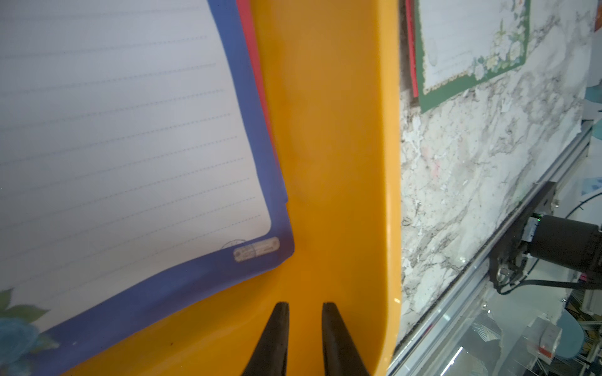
Point 211,62 has a depth from the camera of 9 cm.
Out of point 422,322 and point 431,105, the one further from the camera is point 422,322.
Depth-wise, of point 496,190 and point 113,331, the nearer is point 113,331.
